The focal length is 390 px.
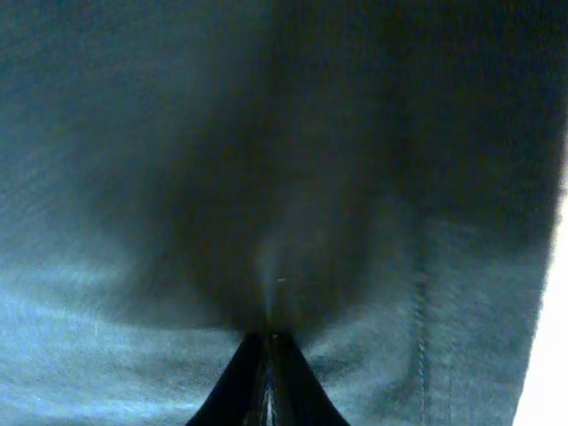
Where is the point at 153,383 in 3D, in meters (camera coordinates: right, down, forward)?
(-0.038, 0.049, 0.109)

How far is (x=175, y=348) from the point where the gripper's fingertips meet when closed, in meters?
0.03

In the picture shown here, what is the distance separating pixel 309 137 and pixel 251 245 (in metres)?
0.03

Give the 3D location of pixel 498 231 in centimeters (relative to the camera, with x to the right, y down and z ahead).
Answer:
(3.8, 0.3, 7.0)

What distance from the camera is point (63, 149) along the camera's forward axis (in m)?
0.06

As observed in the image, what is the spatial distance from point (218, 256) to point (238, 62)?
0.127 feet

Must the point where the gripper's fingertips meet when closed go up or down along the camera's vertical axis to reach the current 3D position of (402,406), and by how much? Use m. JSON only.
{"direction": "down", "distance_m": 0.020}

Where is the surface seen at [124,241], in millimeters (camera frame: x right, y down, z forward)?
(-32, 6, 77)

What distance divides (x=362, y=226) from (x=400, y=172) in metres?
0.01

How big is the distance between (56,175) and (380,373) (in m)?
0.09

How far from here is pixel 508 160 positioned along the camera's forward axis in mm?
61

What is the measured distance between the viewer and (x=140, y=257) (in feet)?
0.26

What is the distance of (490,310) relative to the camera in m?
0.08

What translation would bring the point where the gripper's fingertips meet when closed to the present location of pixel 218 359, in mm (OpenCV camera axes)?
(-13, 4, 4)

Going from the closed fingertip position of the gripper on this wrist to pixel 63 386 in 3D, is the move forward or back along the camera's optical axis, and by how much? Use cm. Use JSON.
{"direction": "forward", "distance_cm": 1.9}

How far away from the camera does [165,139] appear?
6.2 centimetres

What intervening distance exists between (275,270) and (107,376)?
0.07 meters

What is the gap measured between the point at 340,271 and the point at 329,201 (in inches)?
0.68

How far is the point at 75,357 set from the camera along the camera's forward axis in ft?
0.34

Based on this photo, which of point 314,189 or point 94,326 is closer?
point 314,189

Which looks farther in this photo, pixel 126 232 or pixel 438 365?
pixel 438 365

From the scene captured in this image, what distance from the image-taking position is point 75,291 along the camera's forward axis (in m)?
0.09

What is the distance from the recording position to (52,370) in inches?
4.29

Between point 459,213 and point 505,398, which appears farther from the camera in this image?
point 505,398

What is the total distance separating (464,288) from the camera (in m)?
0.08
